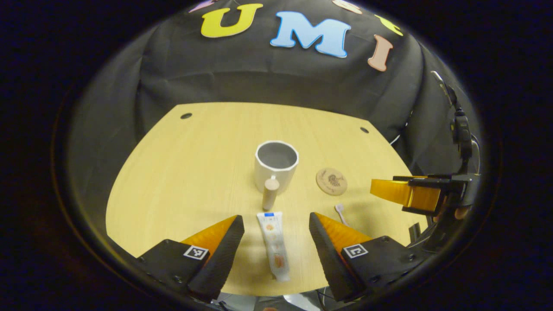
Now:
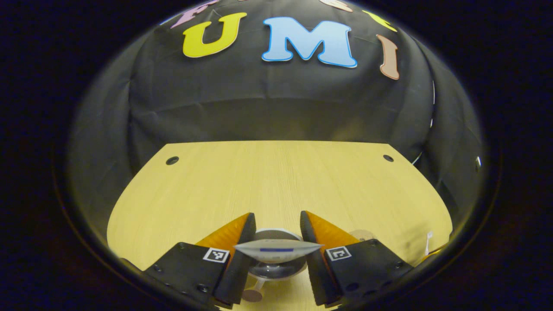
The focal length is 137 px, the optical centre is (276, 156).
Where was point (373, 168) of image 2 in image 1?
[349, 132]
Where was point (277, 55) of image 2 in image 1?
[283, 42]
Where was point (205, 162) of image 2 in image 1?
[216, 115]
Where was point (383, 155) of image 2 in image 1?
[360, 127]
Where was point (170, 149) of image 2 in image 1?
[183, 107]
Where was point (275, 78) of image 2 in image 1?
[278, 59]
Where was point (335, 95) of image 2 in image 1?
[325, 76]
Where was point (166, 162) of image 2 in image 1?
[181, 117]
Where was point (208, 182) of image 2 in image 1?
[218, 126]
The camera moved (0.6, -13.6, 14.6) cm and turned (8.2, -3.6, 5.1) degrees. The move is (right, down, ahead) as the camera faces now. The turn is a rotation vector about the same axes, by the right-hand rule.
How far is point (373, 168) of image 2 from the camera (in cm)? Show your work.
Match in image 1: (349, 132)
Lens distortion: too large to triangulate
Depth by eye ≈ 44.5 cm
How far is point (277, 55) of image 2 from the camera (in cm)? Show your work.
Match in image 1: (283, 42)
Lens distortion: too large to triangulate
Depth by eye ≈ 45.4 cm
